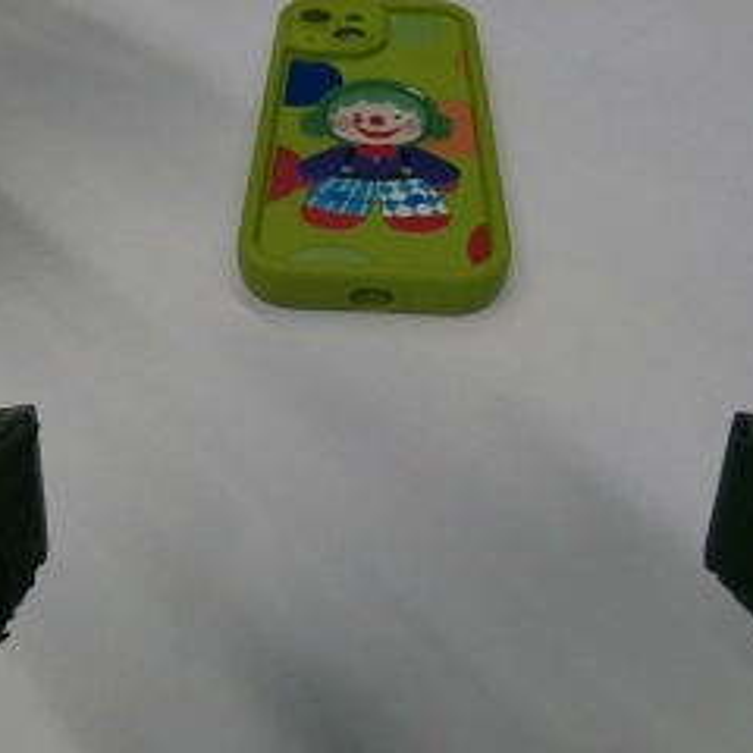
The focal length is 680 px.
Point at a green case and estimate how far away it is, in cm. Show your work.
Pixel: (374, 233)
Endpoints: (255, 156), (494, 156)
Apparent size = 494 - 255 = 239 px
Real size ~ 7.3 cm
Depth = focal length * real size / apparent size = 680 * 7.3 / 239 = 20.8 cm
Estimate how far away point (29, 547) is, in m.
0.083
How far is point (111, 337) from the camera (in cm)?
18.5
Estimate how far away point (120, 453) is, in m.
0.164
